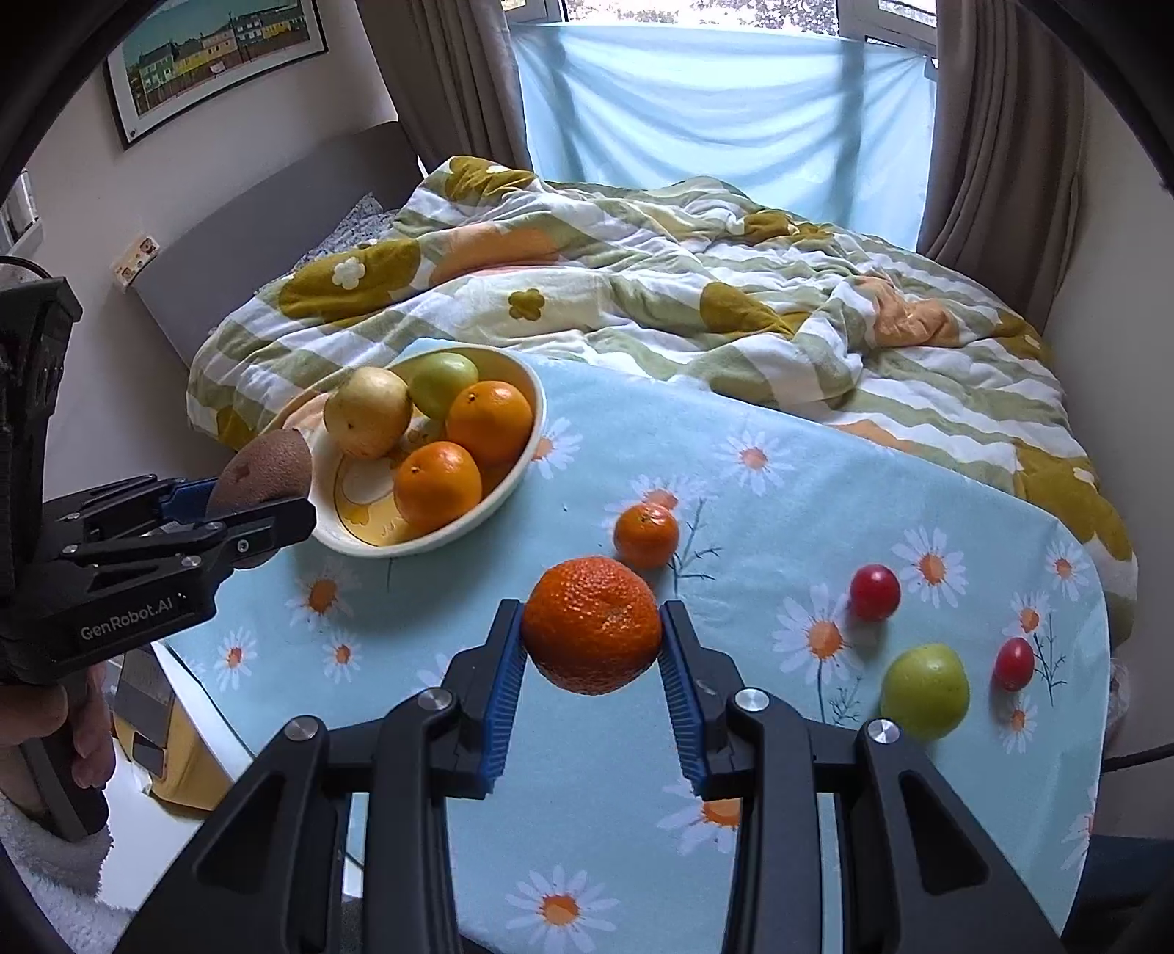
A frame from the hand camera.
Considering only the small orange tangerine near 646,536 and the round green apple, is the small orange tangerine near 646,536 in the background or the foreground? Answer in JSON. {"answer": "the background"}
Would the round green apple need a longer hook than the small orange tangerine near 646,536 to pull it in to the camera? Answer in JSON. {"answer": "no"}
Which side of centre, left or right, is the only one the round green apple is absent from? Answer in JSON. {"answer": "left"}
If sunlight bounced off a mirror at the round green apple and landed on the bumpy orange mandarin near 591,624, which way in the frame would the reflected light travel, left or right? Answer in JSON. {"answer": "left"}
